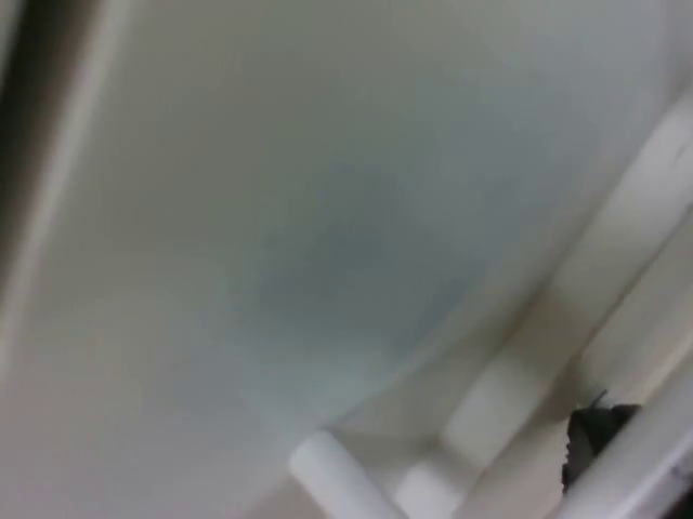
Estimate the distance from the camera to the spot at [615, 426]. Measure in cm. Just the number.

10.8

What is the depth value of the spot at [609, 425], in cm? Just the number.

10.8

Can you estimate how far the spot at [615, 426] is from the spot at [609, 425], in cm? Just the number.

0.1

